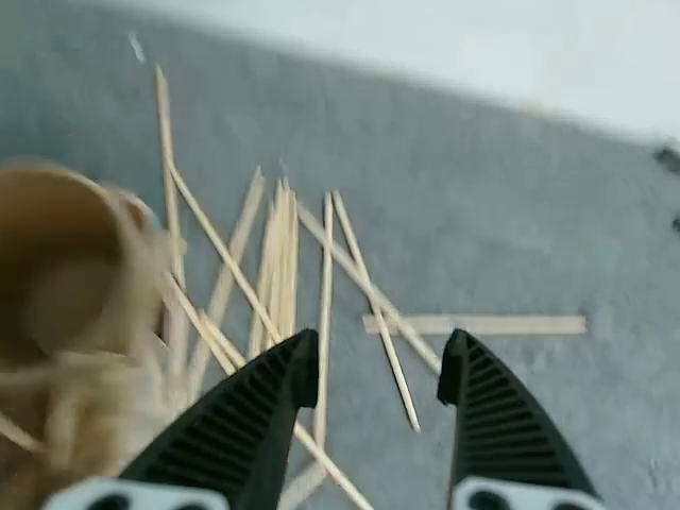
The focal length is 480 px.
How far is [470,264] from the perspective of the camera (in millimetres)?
406

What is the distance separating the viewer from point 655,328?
42.4 centimetres

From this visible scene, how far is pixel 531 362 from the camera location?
0.383 m

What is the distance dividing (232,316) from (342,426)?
0.361ft

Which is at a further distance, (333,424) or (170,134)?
(170,134)

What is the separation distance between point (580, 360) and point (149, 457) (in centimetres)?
38.7

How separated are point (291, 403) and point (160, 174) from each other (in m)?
0.316

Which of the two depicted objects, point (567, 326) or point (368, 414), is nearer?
point (368, 414)

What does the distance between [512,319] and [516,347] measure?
24mm

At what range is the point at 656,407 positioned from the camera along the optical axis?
394 mm

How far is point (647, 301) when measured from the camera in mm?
433

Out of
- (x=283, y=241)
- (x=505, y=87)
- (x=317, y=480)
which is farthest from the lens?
(x=505, y=87)

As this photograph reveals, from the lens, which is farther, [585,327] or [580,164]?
[580,164]

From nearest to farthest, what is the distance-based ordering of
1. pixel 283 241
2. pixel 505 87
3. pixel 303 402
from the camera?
pixel 303 402, pixel 283 241, pixel 505 87

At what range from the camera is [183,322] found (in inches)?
13.19

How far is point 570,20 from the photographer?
1.250 feet

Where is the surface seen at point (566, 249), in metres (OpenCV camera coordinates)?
(0.194, -0.006, 0.435)

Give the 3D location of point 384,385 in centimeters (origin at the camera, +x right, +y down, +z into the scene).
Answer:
(2.3, 9.5, 35.0)

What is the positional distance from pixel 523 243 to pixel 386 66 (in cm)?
20.6

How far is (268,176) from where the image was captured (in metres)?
0.397

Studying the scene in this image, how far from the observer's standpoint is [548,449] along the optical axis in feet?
0.275

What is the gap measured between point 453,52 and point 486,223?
0.153m

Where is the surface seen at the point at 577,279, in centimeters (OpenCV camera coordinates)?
(19.8, 2.2, 42.4)
